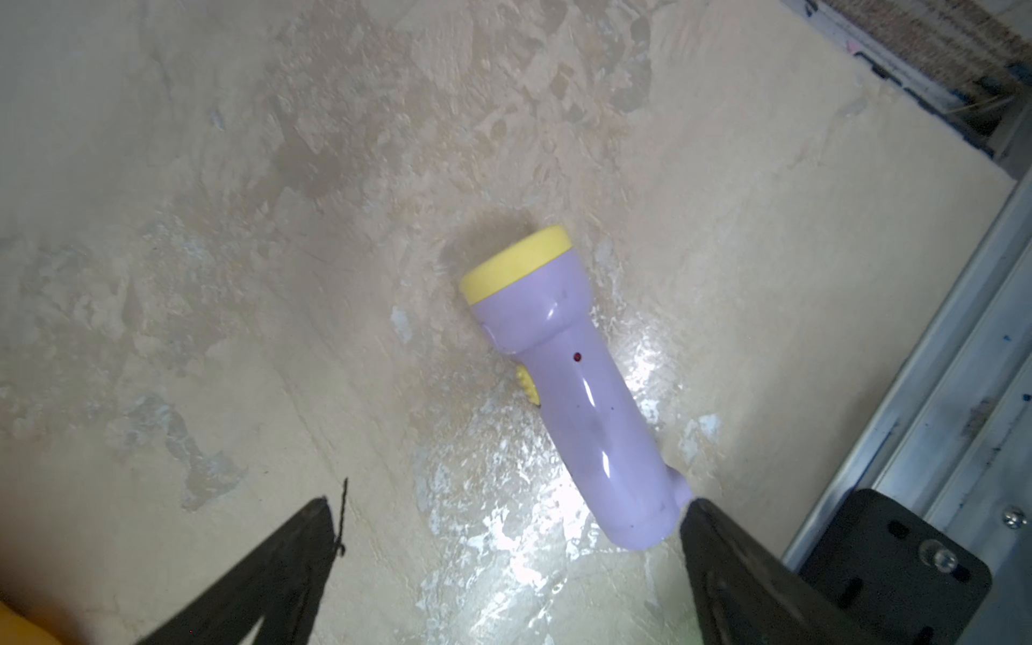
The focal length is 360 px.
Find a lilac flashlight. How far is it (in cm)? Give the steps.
Location: (563, 391)
Opposite edges: (505, 249), (672, 531)
Size in pixels = √((672 - 505)² + (531 - 249)²) = 328 px
Actual size ≈ 11.9 cm
Depth = focal length · actual size / size in pixels = 360 · 11.9 / 328 = 13.1 cm
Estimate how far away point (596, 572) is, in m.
0.173
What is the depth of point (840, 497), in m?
0.172
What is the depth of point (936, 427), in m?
0.172
